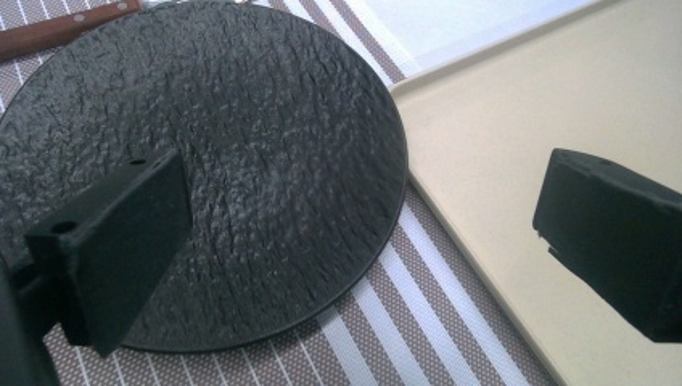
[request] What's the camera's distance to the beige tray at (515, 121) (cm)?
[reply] I'd estimate 25 cm.
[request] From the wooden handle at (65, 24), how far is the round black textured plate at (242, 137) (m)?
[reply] It's about 0.13 m.
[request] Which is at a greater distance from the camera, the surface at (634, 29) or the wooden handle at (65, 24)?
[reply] The farther one is the surface at (634, 29).
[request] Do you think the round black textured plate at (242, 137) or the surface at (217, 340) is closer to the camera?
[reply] Looks like the surface at (217, 340).
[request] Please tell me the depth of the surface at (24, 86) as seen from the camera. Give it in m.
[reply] Its depth is about 0.18 m.
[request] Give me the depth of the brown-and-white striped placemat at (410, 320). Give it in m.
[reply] Estimated at 0.18 m.
